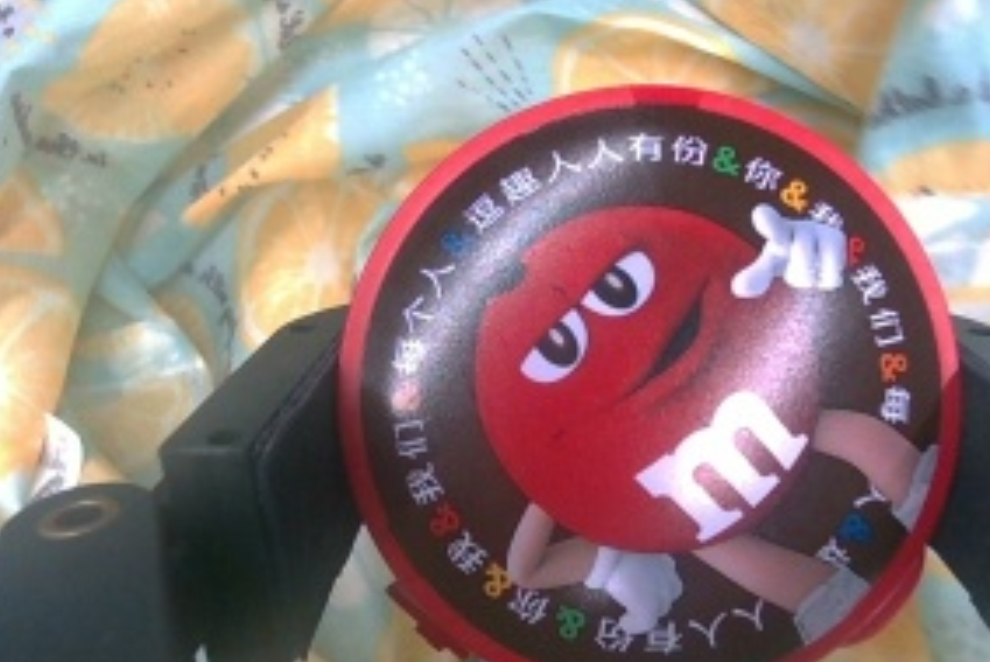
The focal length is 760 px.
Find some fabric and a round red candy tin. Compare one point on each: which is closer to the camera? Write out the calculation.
Fabric: at (124, 187), depth ≈ 17.4 cm
Round red candy tin: at (648, 404), depth ≈ 8.7 cm
Depths: 8.7 < 17.4
Closer to the camera: round red candy tin
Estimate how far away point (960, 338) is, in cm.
9.2
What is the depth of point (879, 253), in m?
0.09
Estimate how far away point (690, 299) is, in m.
0.09
